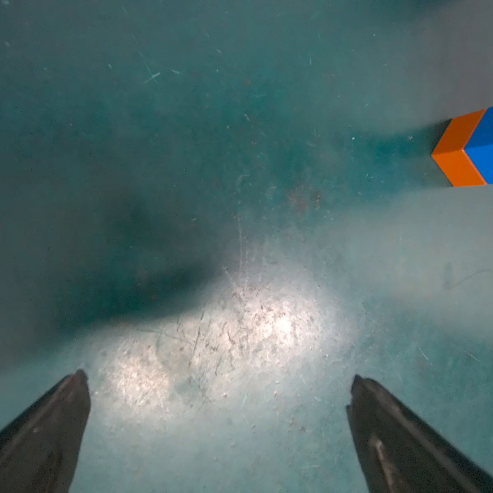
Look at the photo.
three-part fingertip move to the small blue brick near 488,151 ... 5.7 in right, 2.4 in up and 3.6 in forward.
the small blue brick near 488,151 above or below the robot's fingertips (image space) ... Above.
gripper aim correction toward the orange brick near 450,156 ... 5.5 in right and 2.1 in up.
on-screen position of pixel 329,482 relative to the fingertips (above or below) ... Below.
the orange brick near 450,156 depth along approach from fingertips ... 4.3 in.
